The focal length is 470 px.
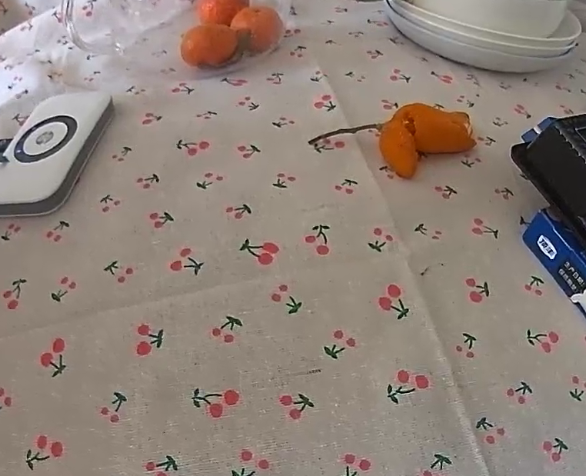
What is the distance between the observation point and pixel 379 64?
1.129 ft

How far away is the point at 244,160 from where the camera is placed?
26.6 cm

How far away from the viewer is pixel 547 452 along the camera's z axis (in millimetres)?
164

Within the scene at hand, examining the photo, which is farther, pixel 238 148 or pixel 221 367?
pixel 238 148

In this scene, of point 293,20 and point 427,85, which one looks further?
point 293,20

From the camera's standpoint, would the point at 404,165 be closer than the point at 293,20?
Yes

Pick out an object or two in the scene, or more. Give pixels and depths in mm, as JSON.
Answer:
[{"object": "white charger", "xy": [49, 151], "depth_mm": 250}, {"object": "orange peel", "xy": [422, 138], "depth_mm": 254}]

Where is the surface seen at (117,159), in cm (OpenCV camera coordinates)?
(-10.4, -5.0, 26.6)

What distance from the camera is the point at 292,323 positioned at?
0.659ft

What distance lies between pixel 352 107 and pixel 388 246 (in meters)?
0.120

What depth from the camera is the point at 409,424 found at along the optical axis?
0.567 feet

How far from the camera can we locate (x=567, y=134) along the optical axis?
8.03 inches

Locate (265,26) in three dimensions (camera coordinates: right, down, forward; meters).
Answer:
(-0.027, -0.161, 0.332)

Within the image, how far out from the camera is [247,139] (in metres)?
0.278

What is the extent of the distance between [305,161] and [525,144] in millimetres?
121

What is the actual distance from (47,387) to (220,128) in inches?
6.90

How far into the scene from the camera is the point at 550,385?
0.185 meters

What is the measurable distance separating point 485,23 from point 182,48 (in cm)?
22.0
